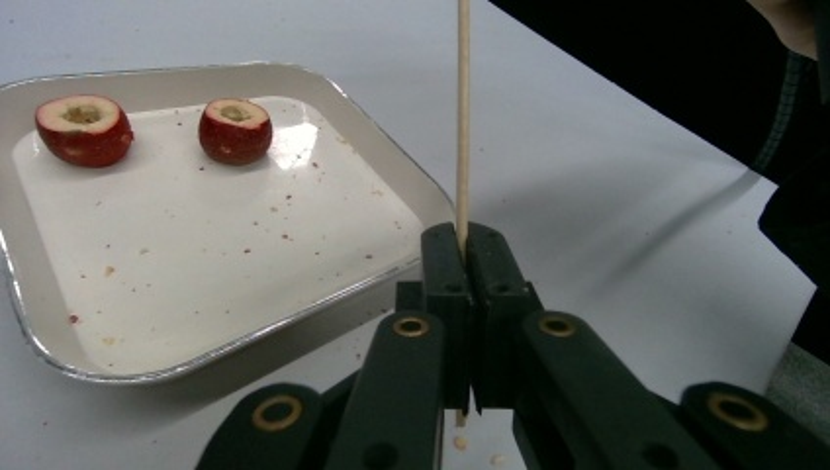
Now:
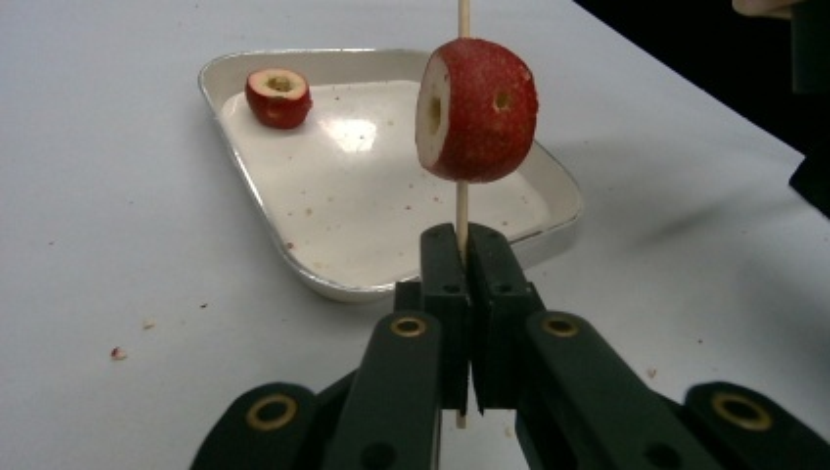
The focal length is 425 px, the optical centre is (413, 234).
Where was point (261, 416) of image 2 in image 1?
on the gripper
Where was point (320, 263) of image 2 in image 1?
[112, 338]
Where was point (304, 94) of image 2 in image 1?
[115, 125]
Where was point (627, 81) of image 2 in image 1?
[534, 79]
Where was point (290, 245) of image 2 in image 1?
[74, 319]
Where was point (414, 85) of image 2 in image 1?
[283, 100]
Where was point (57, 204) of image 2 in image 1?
out of view
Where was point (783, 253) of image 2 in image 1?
[685, 253]
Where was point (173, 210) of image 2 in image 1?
out of view
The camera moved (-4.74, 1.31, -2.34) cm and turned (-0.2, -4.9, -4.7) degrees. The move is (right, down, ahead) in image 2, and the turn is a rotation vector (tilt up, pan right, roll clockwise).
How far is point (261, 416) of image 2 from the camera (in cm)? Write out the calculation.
Match in image 1: it moves with the camera, so can't triangulate
Estimated depth ≈ 5.4 cm
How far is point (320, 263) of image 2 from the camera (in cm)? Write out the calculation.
Match in image 1: (112, 338)
Lens distortion: small
Without the rotation = (112, 338) rotated by (0.2, 4.9, 4.7) degrees = (157, 309)
Disparity in x = 157 − 320 = -163 px
Pixels from centre = 157 − 413 = -256 px
Depth = (focal length × move right − pixels from centre × move ahead) ÷ disparity = (425 × (-4.74) − (-256) × (-2.34)) ÷ (-163) = (-2014.5 − 599.04) ÷ (-163) = -2613.54 ÷ (-163) = 16.0 cm
